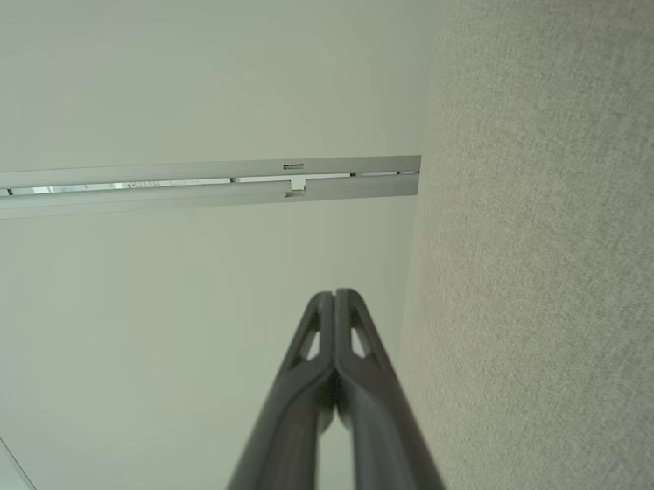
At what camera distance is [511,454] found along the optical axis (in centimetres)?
24.9

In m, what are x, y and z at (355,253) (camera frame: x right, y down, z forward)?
(0.055, 0.017, 0.827)

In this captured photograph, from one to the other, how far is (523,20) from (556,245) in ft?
0.40

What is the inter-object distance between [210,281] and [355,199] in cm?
31.2

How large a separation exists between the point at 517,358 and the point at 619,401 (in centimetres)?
7.0

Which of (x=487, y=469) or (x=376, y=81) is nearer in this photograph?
(x=487, y=469)

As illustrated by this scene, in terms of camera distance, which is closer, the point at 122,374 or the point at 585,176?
the point at 585,176

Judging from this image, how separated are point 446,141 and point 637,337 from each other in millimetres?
227

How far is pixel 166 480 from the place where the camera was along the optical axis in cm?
102.2

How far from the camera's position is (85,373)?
0.86 meters

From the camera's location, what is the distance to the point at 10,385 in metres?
0.84

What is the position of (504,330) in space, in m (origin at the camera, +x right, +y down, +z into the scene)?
(0.105, 0.051, 0.255)

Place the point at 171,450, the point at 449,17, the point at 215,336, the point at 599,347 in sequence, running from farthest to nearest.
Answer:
the point at 171,450, the point at 215,336, the point at 449,17, the point at 599,347

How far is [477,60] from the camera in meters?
0.29

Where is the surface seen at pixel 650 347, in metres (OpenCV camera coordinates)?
(0.119, 0.038, 0.156)

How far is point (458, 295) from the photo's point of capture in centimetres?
32.2

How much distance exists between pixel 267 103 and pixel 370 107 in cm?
16.9

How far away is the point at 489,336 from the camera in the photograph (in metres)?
0.27

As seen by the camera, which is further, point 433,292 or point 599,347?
point 433,292

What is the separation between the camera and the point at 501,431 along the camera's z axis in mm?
260

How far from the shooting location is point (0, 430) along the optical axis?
2.973ft

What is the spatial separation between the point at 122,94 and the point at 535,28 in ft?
2.01

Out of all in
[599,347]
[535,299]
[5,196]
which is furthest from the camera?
[5,196]
